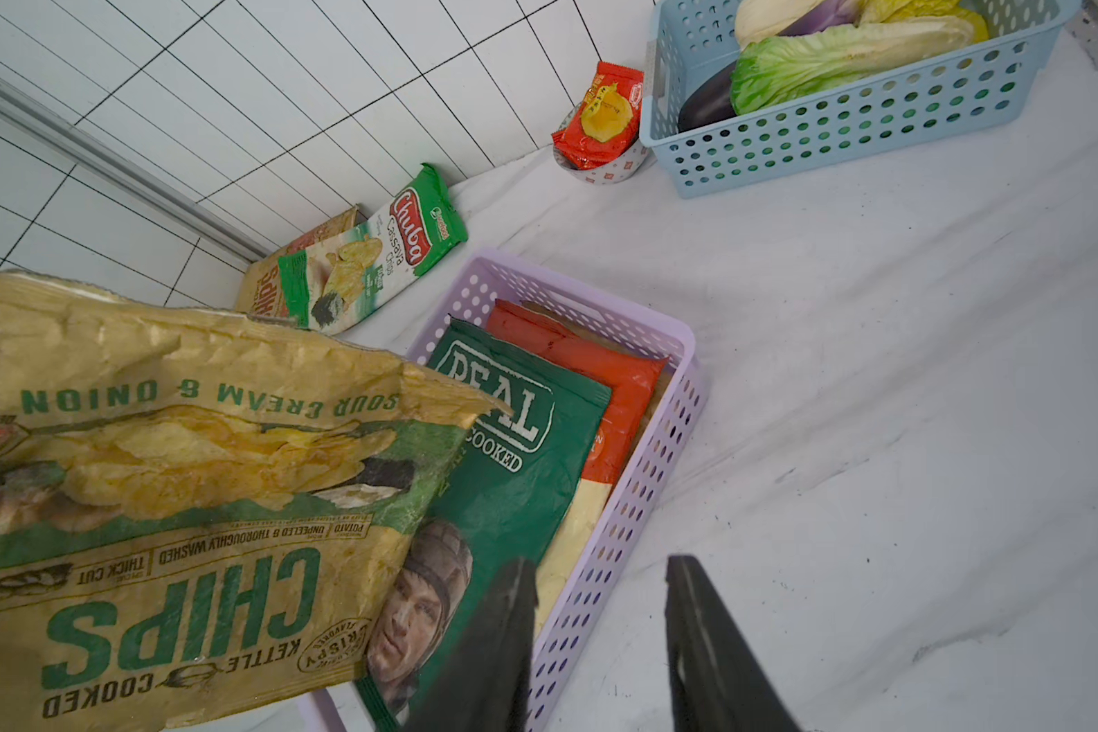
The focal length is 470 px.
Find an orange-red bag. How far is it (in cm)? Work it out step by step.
Pixel: (600, 133)
Edges: (575, 165), (636, 70)
Size in pixels = sqrt((636 - 575)^2 + (165 - 70)^2) = 113 px
Actual size: about 11.4 cm
Depth = focal length * actual size / size in pixels = 470 * 11.4 / 113 = 47.4 cm
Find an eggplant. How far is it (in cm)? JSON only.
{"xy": [707, 106], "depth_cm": 44.9}
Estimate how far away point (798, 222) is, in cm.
40.4
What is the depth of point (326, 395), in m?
0.24
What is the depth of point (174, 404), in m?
0.20
